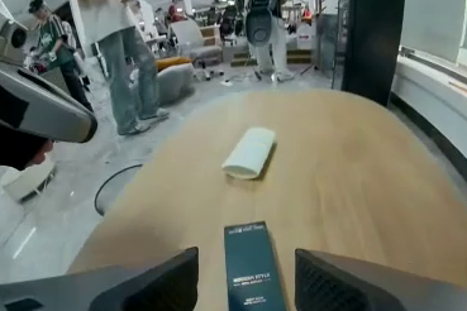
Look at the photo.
nearer of the tall black cabinet and the small white roll: the small white roll
width (the small white roll): 5 centimeters
the white shirt camera depth: 94 centimeters
